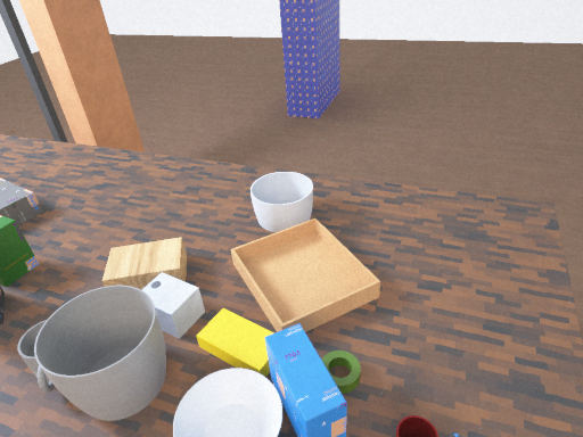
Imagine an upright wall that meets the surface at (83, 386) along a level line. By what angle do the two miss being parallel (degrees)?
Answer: 1°
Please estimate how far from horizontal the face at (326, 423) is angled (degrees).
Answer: 90°
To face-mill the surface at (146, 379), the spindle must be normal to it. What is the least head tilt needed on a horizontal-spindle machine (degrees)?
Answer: 7°
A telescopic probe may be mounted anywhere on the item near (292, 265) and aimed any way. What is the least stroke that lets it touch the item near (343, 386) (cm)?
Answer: 6 centimetres
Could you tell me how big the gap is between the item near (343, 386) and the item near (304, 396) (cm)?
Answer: 1 centimetre
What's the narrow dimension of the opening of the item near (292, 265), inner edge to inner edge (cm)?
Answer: 17 centimetres
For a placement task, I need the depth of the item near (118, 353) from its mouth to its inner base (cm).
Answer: 11 centimetres
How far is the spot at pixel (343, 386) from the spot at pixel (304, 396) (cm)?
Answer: 11 centimetres
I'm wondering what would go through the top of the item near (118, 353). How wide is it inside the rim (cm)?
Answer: 14 centimetres
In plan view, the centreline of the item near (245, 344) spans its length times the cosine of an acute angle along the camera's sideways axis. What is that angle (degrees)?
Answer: 33°
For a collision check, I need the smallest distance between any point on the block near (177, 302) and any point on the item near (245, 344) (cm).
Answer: 4 centimetres
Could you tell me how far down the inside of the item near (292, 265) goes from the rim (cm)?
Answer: 3 centimetres
